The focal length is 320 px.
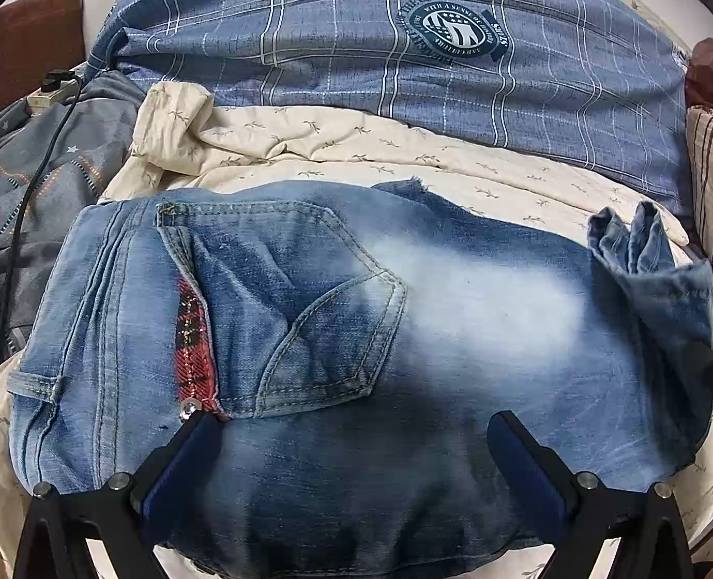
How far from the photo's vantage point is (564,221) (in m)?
0.276

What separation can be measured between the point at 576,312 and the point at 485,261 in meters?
0.073

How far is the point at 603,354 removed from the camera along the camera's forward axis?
0.159m

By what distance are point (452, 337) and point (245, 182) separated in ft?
0.791

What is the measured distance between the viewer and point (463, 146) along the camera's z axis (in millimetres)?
358

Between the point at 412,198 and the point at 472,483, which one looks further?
the point at 412,198

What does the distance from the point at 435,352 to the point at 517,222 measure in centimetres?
18.2

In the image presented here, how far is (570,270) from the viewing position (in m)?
0.181

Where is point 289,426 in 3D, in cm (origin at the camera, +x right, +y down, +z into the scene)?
(-2.7, 5.4, 11.6)

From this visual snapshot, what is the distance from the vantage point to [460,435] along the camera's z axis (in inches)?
5.01

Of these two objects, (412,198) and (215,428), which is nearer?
(215,428)

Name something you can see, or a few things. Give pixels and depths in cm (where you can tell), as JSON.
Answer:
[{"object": "rumpled grey printed cover", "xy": [0, 214]}, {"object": "back pocket", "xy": [296, 313], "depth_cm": 13.6}]

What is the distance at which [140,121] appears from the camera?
22.2 cm

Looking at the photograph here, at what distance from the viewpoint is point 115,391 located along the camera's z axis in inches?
4.00

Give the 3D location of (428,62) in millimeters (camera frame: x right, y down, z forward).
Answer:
(94, -299, 329)

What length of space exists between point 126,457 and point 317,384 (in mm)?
86

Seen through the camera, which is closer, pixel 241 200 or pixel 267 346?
pixel 267 346

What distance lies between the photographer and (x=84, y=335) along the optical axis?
0.370 feet
